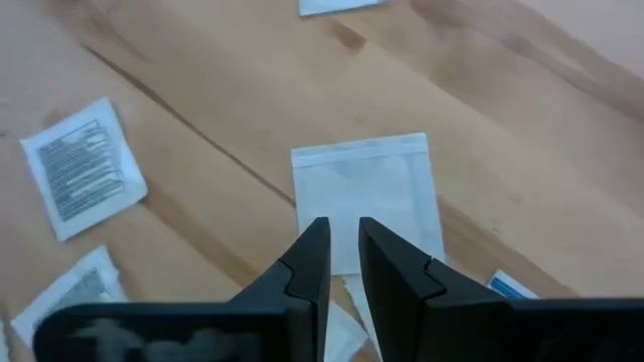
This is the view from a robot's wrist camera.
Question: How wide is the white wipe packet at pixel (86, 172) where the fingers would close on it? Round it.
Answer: That'd be about 5 centimeters.

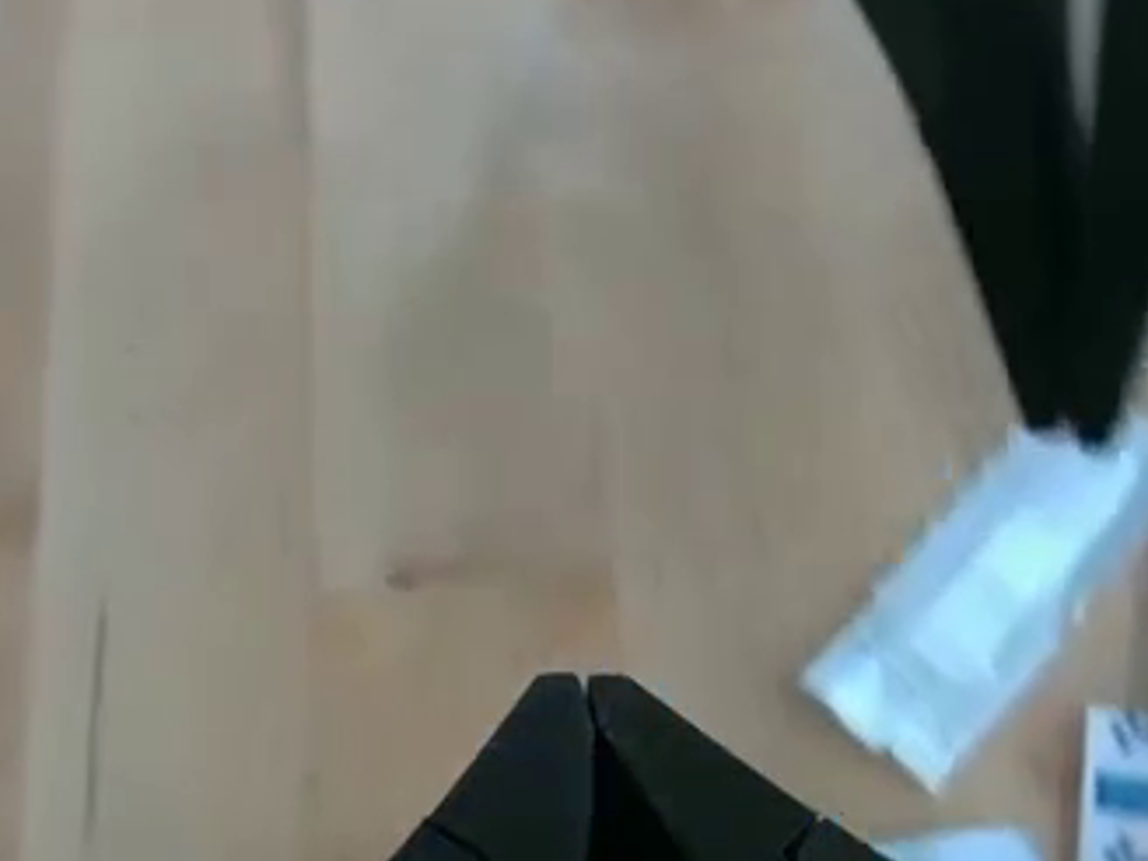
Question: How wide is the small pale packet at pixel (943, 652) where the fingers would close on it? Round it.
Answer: That'd be about 2 centimeters.

